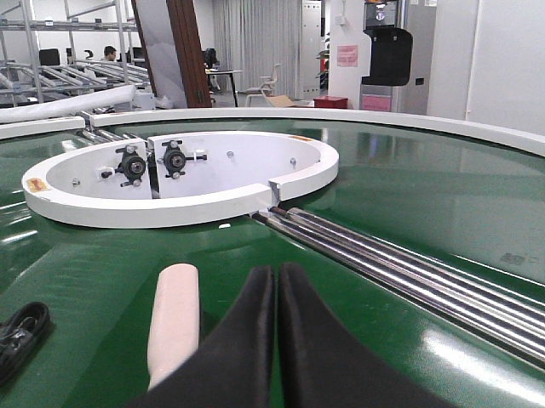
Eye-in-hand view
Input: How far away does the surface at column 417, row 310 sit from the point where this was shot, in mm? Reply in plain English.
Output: The camera sees the surface at column 417, row 310 at a depth of 430 mm.
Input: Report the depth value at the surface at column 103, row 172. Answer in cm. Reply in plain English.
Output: The surface at column 103, row 172 sits 100.1 cm from the camera.
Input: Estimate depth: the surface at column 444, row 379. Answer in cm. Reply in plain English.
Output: The surface at column 444, row 379 appears at a camera distance of 33.9 cm.
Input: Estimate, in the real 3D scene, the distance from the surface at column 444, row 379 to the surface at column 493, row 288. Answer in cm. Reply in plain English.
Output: As the crow flies, the surface at column 444, row 379 to the surface at column 493, row 288 is 16.9 cm.
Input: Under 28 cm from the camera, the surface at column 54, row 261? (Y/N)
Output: N
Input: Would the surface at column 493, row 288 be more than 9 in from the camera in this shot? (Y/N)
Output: Y
